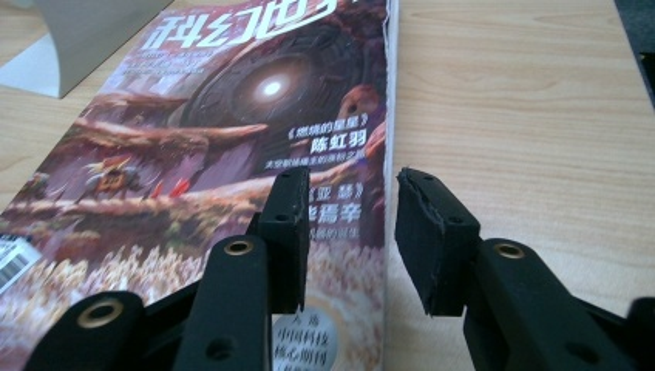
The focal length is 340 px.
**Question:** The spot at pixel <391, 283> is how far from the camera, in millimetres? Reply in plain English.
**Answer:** About 130 millimeters from the camera.

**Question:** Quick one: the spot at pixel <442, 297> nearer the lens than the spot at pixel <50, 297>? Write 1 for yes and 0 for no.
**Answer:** 1

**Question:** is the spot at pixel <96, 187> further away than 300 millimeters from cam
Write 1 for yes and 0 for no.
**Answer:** 0

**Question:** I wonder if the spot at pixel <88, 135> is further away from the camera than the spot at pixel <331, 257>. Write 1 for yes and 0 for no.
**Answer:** 1

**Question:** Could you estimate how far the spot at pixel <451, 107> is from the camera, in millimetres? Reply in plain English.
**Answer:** About 175 millimeters from the camera.

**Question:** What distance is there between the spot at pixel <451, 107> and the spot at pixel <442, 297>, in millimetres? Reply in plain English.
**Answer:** Estimated: 123 millimeters.

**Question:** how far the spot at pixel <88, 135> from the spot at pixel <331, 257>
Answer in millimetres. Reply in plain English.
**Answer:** Roughly 163 millimeters in a straight line.

